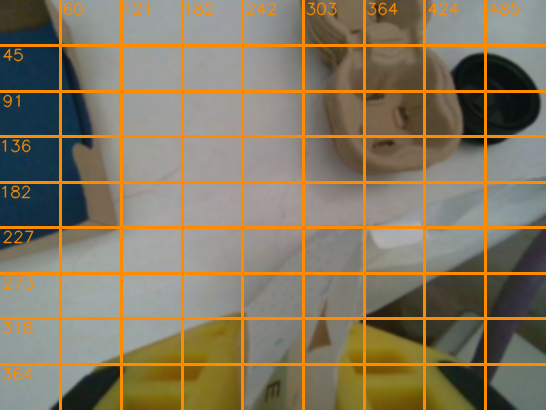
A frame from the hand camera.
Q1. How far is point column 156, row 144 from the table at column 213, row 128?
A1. A string stretched from point column 156, row 144 to the table at column 213, row 128 would measure 5.6 centimeters.

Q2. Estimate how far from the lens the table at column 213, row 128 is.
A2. The distance from the camera to the table at column 213, row 128 is 32.5 centimeters.

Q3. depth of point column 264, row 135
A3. Seen from the camera, point column 264, row 135 lies at a depth of 33.1 centimeters.

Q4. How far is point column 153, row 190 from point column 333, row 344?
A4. Point column 333, row 344 lies at a distance from point column 153, row 190 of about 27.0 centimeters.

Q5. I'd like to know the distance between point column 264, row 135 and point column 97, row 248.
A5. Taking depth into account, point column 264, row 135 and point column 97, row 248 are 18.5 centimeters apart.

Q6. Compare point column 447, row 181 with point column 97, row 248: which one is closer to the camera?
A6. Of point column 447, row 181 and point column 97, row 248, nearest the camera position is point column 97, row 248.

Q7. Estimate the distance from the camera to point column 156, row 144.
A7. The depth at point column 156, row 144 is 31.5 centimeters.

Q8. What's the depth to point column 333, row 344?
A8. Measured from the camera, point column 333, row 344 is 7.1 centimeters away.

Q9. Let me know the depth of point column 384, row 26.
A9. The distance between the lens and point column 384, row 26 is 28.1 centimeters.

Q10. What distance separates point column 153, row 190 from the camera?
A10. The camera sees point column 153, row 190 at a depth of 30.8 centimeters.

